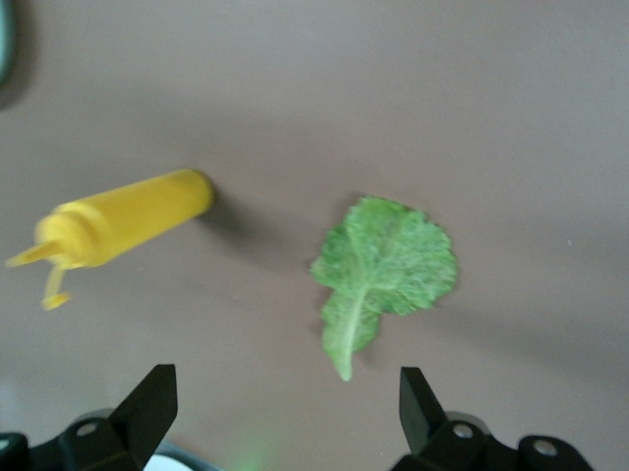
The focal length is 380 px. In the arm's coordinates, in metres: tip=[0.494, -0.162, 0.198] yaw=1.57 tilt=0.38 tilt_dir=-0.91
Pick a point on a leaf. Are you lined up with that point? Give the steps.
Leaf: at (387, 260)
Going straight down, the gripper lands at: (362, 241)
Offset right in the picture: about 0.021 m
Offset up in the picture: about -0.016 m
Picture right, in the arm's axes = (cos(yaw), sin(yaw)) = (cos(1.57), sin(1.57)) = (0.001, 1.000)
Picture up, in the arm's axes = (-sin(yaw), cos(yaw)) = (-1.000, 0.001)
Move = offset right * picture right + offset up * picture up = 0.021 * (0.001, 1.000) + (-0.016) * (-1.000, 0.001) = (0.016, 0.021) m
New position = tip + move = (0.494, -0.162) + (0.016, 0.021) = (0.510, -0.141) m
Distance to move = sqrt(0.016^2 + 0.021^2) = 0.026 m
Lined up (within 0.02 m)? 0.026 >= 0.02, so no
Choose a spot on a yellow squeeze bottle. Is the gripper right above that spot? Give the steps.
Yellow squeeze bottle: at (88, 231)
Going straight down, the gripper lands at: (362, 241)
Offset right in the picture: about -0.160 m
Offset up in the picture: about 0.034 m
Picture right, in the arm's axes = (cos(yaw), sin(yaw)) = (cos(1.57), sin(1.57)) = (0.001, 1.000)
Picture up, in the arm's axes = (-sin(yaw), cos(yaw)) = (-1.000, 0.001)
Move = offset right * picture right + offset up * picture up = -0.160 * (0.001, 1.000) + 0.034 * (-1.000, 0.001) = (-0.034, -0.160) m
New position = tip + move = (0.494, -0.162) + (-0.034, -0.160) = (0.460, -0.322) m
Distance to move = sqrt((-0.034)^2 + (-0.160)^2) = 0.164 m
Lined up (within 0.02 m)? 0.164 >= 0.02, so no
